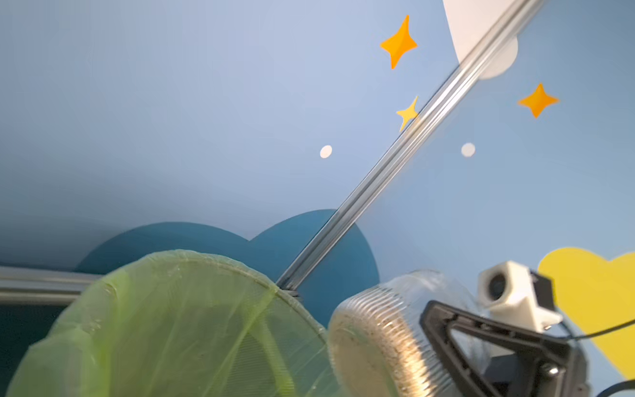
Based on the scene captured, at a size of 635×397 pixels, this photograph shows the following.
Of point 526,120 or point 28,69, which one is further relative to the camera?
point 526,120

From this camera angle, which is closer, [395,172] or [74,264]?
[74,264]

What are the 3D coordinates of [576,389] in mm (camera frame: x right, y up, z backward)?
(128, -87, -137)

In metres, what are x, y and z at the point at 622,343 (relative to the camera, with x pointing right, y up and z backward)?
(0.447, -0.196, -0.410)

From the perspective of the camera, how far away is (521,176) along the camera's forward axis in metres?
0.543

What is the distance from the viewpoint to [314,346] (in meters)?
0.355

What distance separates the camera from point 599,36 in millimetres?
550

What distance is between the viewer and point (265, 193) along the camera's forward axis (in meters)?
0.566

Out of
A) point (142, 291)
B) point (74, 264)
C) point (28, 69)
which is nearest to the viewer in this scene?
point (142, 291)

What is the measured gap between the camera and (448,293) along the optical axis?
0.163 metres

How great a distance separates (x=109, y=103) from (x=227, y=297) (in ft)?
0.737

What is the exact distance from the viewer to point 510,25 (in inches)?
23.84

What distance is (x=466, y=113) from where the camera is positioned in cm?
62.5

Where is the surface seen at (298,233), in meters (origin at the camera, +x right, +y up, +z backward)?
(-0.037, -0.073, -0.681)

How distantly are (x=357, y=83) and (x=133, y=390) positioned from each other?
477 mm

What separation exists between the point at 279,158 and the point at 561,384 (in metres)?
0.458

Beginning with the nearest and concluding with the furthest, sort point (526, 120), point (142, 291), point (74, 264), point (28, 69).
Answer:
point (142, 291) → point (28, 69) → point (74, 264) → point (526, 120)

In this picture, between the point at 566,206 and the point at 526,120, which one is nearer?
the point at 566,206

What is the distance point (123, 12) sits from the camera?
33.6 centimetres

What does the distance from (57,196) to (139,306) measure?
0.223m

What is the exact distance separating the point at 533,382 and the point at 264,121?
0.427 meters

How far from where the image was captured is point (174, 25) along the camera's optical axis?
1.195 feet

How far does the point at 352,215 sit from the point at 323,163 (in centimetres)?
13.7
